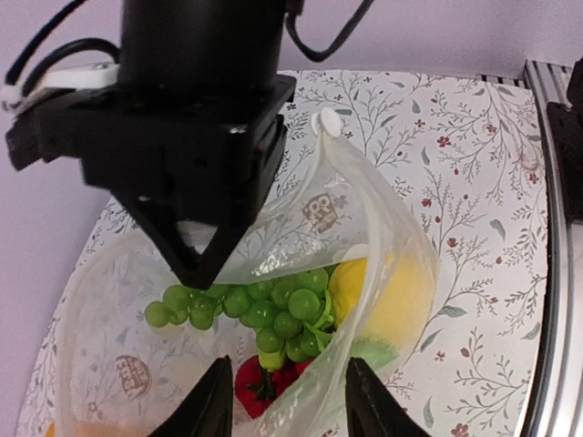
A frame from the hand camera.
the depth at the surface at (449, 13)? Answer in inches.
14.5 inches
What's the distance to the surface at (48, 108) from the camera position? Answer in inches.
2.5 inches
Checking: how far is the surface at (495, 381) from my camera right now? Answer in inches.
8.7 inches
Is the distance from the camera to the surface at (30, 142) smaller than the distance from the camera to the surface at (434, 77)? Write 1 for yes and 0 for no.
1
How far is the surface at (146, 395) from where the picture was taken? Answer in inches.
12.8 inches
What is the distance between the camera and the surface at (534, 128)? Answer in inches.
12.8 inches
